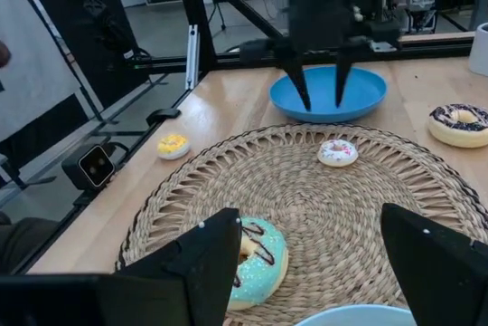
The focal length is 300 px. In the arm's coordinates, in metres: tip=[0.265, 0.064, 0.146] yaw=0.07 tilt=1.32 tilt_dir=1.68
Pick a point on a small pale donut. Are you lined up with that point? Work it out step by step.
Small pale donut: pixel (338, 154)
Going straight down, the gripper lands: below the image
Offset right in the image ≈ 0.035 m
Offset up in the image ≈ 0.219 m
Image right, in the arm's axes = (cos(yaw), sin(yaw)) = (cos(0.07), sin(0.07)) = (0.998, 0.070)
Image up, in the arm's axes = (-sin(yaw), cos(yaw)) = (-0.070, 0.998)
Move = offset right * image right + offset up * image up = 0.035 * (0.998, 0.070) + 0.219 * (-0.070, 0.998) = (0.020, 0.221) m
New position = tip + move = (0.265, 0.064) + (0.020, 0.221) = (0.285, 0.285) m
Distance to move = sqrt(0.020^2 + 0.221^2) = 0.222 m
Lined up (within 0.02 m)? 0.222 >= 0.02, so no
